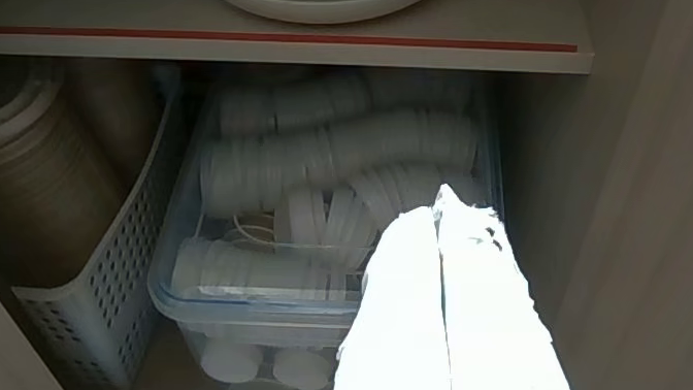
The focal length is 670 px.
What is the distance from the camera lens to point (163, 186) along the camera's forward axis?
0.73 m

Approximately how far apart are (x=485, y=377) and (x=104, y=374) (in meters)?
0.69

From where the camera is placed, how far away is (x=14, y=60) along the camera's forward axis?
0.58 m

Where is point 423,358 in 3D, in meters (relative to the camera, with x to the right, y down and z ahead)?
(0.010, 0.022, 0.089)

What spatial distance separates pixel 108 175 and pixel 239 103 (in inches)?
6.13

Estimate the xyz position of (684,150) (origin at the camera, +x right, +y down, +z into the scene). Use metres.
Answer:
(0.145, -0.019, 0.281)

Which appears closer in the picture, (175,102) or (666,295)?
(666,295)

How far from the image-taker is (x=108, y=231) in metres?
0.63

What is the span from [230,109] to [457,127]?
0.789 feet

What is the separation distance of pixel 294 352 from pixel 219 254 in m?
0.12

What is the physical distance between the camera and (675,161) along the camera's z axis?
289mm

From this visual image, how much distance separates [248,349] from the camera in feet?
1.99

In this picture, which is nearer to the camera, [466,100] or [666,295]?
[666,295]

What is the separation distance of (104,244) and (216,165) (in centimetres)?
13.0

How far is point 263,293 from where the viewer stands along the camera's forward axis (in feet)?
1.78

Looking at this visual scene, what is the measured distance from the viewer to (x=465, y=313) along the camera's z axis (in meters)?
0.10

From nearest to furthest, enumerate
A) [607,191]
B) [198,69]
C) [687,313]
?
[687,313] → [607,191] → [198,69]

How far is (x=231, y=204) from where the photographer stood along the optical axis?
0.67 metres

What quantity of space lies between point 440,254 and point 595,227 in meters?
0.31

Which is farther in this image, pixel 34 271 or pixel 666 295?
pixel 34 271

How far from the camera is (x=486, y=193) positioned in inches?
25.22

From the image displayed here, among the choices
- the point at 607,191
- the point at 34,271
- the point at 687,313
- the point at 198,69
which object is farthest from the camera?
the point at 198,69

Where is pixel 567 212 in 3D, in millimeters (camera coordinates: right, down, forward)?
(151, 12, 448)
